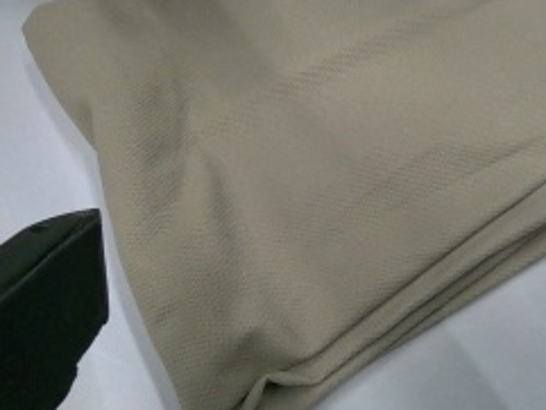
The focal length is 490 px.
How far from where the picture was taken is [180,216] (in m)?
0.14

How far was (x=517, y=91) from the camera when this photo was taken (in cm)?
16.1

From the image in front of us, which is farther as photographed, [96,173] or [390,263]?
[96,173]

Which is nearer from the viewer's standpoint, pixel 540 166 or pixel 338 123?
pixel 540 166

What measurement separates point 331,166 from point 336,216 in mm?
18

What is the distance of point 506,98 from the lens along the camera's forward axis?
160 mm

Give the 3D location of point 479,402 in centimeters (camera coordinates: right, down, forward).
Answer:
(4.9, 4.7, 11.7)

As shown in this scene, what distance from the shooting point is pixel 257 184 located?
155 millimetres

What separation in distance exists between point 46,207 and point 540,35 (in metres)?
0.19

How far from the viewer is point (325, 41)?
18.7 cm

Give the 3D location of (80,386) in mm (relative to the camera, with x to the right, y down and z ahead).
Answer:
(-51, 48, 135)

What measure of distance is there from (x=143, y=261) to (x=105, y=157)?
0.04 m

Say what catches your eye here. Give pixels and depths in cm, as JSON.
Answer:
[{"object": "folded hem", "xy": [413, 309], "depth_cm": 12.8}]

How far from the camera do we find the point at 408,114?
16.2 centimetres

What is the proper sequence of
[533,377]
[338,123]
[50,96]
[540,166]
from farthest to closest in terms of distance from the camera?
[50,96] → [338,123] → [540,166] → [533,377]

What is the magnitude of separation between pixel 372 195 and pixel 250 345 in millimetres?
57

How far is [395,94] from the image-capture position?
16.8 centimetres

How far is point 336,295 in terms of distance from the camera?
13.2cm
